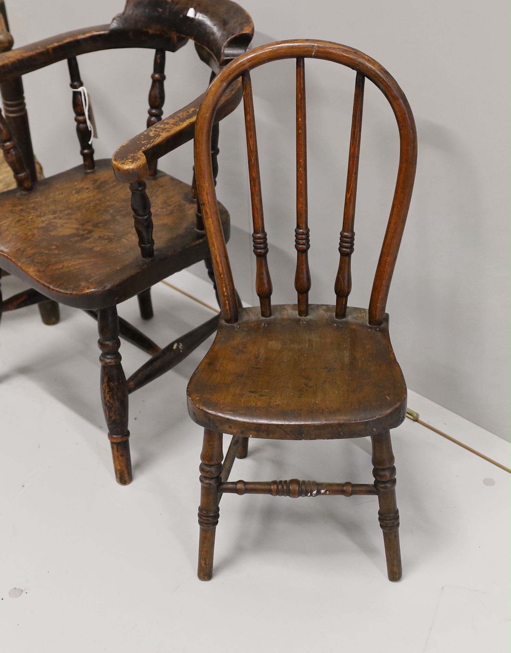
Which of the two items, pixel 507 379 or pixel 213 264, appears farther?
pixel 507 379

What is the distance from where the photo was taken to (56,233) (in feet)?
4.82

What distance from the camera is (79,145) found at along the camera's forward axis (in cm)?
230

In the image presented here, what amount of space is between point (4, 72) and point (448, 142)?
96cm

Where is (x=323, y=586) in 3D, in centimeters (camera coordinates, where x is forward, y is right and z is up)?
(134, 14, -52)

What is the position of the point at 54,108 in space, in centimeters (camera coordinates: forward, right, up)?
(234, -71, 77)

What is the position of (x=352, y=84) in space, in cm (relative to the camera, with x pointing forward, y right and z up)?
(146, 21, 53)

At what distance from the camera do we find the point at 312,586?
1336mm

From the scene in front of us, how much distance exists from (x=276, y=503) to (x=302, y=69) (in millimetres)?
919

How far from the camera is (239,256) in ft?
6.61

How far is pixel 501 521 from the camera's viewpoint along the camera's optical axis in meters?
1.45

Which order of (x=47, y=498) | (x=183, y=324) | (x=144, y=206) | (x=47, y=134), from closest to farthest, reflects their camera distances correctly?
1. (x=144, y=206)
2. (x=47, y=498)
3. (x=183, y=324)
4. (x=47, y=134)

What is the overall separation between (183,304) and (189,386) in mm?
965

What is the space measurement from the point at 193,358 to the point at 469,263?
0.82m

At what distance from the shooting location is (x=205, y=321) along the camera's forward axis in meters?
2.00

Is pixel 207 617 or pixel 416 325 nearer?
pixel 207 617

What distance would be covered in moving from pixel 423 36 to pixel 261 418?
82cm

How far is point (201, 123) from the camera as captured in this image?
1.19m

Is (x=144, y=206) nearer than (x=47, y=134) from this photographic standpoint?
Yes

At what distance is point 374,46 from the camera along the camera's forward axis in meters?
1.39

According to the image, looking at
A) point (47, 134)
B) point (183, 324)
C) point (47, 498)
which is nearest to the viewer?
point (47, 498)

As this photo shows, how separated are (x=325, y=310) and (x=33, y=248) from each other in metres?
0.63

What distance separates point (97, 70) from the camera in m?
2.10
